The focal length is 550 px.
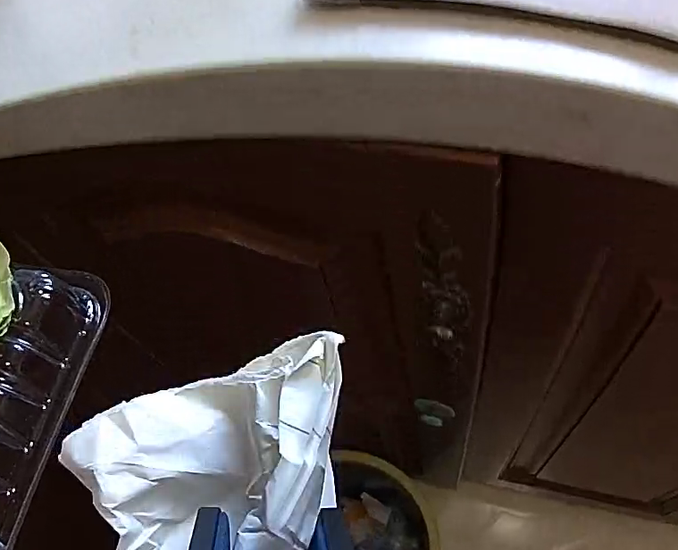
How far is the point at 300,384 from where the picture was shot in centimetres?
13.7

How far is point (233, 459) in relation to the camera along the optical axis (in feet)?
0.44

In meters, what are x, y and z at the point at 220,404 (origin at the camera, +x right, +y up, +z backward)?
(-0.031, -0.034, -0.138)

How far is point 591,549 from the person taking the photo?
763 millimetres

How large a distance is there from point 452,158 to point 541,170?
40mm

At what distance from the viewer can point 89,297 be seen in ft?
0.70

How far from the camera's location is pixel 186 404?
0.14 meters

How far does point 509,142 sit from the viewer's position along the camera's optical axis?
21.1 centimetres

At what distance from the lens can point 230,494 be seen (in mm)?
132

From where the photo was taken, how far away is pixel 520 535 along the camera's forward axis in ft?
2.60

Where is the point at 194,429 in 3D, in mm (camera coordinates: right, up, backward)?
(-37, -40, -135)

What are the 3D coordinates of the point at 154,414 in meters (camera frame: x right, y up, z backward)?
(-0.048, -0.036, -0.136)

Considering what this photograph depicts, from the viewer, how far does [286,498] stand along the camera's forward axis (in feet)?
0.39
